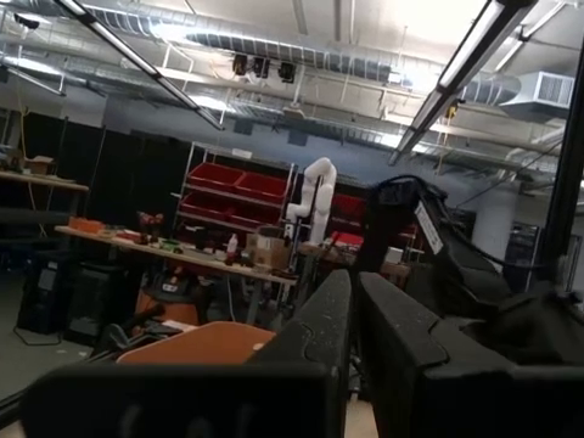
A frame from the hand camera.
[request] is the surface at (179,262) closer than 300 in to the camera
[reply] Yes
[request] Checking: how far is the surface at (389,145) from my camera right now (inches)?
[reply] It's about 185.6 in away.
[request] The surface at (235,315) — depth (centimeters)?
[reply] Estimated at 331.0 cm.
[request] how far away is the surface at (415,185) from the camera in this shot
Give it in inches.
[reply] It's 22.4 in away.
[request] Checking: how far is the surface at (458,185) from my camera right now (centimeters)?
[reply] Depth: 479.3 cm.
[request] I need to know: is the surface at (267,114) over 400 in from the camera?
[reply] No
